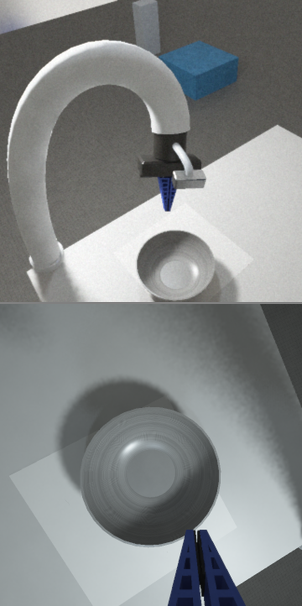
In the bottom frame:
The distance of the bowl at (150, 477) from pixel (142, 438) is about 6.3 cm.
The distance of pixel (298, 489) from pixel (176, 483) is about 23.4 cm.
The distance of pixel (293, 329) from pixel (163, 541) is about 149.2 cm.
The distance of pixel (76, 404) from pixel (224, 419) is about 24.1 cm.
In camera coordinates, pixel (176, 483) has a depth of 35.3 cm.
